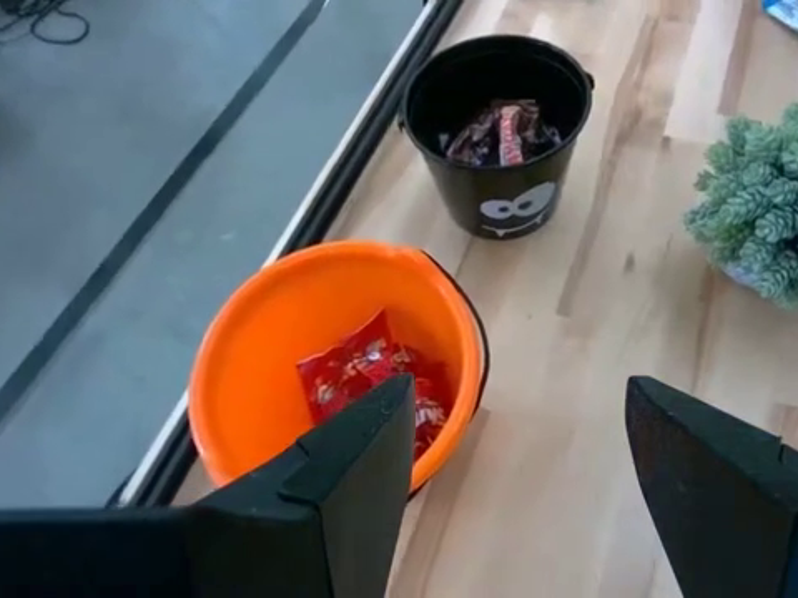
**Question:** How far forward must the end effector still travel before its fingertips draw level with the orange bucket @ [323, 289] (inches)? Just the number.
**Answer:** 10

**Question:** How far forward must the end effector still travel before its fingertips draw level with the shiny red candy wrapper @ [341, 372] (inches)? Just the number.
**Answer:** 10

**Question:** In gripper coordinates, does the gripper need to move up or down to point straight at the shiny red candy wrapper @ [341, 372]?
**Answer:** down

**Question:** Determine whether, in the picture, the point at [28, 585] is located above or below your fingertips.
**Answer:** below

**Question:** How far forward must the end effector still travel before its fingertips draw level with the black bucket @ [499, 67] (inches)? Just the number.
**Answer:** 16

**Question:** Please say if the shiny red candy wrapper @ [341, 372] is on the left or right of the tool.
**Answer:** left

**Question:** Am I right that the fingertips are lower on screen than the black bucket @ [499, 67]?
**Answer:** yes

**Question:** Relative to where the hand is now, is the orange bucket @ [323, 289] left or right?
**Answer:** left

